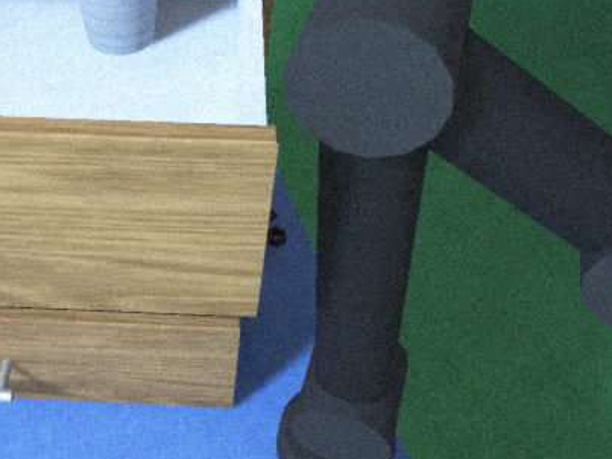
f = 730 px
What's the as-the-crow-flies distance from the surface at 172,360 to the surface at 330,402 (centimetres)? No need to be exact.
About 14 cm.

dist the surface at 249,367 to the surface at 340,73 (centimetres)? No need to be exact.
About 43 cm.

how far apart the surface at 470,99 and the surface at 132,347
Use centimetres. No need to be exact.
About 35 cm.

